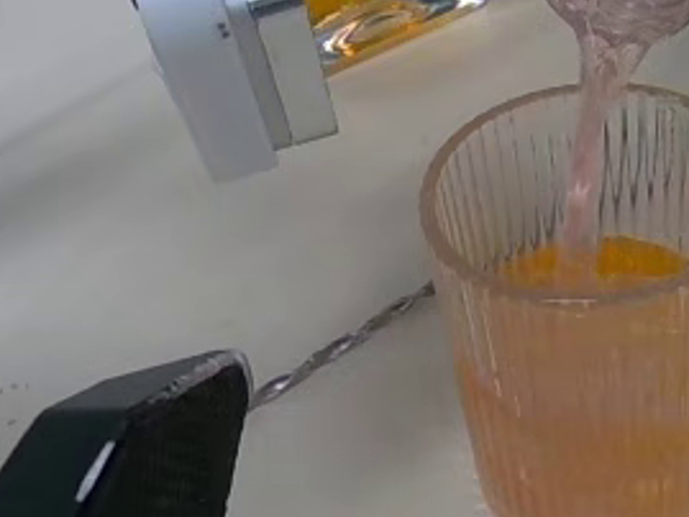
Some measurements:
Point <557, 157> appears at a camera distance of 22.4 centimetres.
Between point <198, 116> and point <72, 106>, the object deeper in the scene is point <72, 106>.
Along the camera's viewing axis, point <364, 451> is 27.5 centimetres out.
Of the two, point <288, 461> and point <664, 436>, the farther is point <288, 461>.
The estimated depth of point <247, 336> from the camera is 31.4 centimetres.
